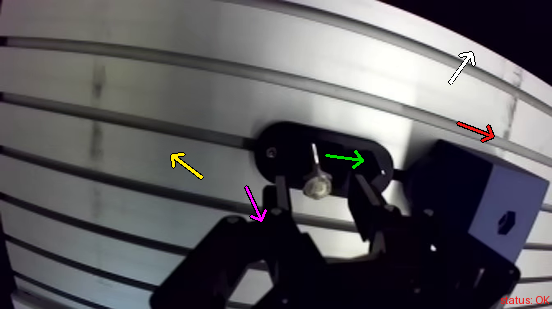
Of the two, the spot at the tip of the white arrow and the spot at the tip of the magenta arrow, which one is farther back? the spot at the tip of the white arrow
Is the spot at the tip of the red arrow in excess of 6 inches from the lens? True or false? true
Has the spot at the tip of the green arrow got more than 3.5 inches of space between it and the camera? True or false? true
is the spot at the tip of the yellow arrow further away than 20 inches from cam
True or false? false
